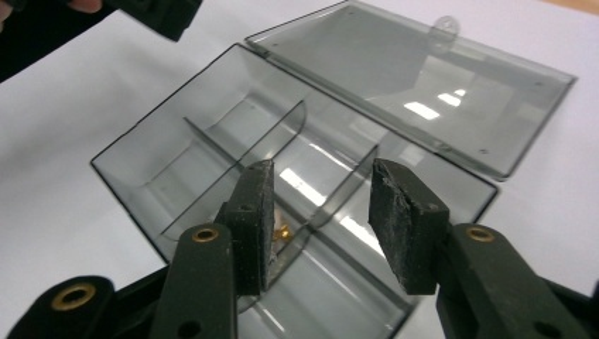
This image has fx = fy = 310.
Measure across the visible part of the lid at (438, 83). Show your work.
True size ≈ 20.8 cm
Edges: (302, 18), (538, 131)
Apparent size = √((538 − 302)² + (131 − 18)²) = 262 px
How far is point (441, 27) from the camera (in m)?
0.247
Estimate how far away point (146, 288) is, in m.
0.064
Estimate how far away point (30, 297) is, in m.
0.194
